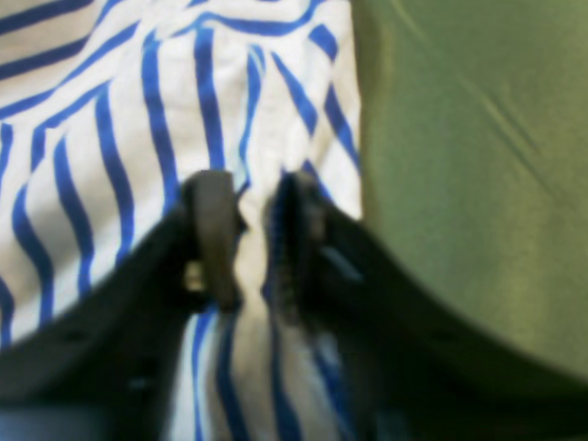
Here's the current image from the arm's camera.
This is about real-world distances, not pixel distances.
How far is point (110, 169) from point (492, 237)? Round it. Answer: 0.14 m
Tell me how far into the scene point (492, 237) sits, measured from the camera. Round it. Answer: 0.12 m
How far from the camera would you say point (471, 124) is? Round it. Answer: 0.13 m
